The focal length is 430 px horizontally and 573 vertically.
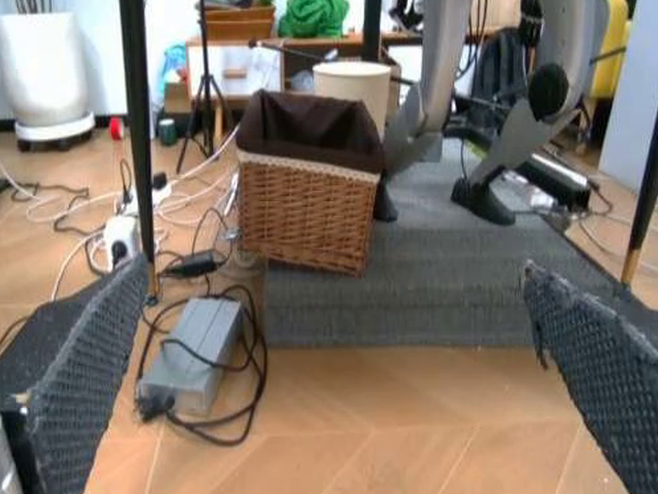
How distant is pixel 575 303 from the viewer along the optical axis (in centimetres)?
10.4

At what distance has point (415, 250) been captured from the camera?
1067 millimetres

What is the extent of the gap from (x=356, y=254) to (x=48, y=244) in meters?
1.027

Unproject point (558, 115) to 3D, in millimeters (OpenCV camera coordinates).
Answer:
(519, -223, 1023)

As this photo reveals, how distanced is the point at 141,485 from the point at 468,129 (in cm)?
166.8

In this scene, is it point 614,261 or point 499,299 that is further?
point 614,261

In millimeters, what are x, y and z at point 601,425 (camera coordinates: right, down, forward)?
(61, 30, 100)

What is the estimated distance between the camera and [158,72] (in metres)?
2.363

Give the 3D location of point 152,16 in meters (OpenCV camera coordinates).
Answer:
(-0.970, -0.954, 2.275)

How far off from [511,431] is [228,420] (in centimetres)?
51.8

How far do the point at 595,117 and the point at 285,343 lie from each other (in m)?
1.861

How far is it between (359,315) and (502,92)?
154.2 cm

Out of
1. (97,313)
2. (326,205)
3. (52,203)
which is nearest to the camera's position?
(97,313)

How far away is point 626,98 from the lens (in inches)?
71.27

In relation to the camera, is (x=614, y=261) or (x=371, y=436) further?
(x=614, y=261)

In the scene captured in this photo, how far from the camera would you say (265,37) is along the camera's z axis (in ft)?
7.040

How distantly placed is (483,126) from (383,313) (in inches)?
49.93

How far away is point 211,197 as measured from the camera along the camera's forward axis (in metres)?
1.618

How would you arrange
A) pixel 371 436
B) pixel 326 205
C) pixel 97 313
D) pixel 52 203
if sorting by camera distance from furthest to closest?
pixel 52 203 → pixel 326 205 → pixel 371 436 → pixel 97 313

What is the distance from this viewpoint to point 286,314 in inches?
36.63

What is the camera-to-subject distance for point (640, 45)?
1.752 meters

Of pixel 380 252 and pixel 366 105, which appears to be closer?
pixel 380 252

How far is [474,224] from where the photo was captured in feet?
3.920
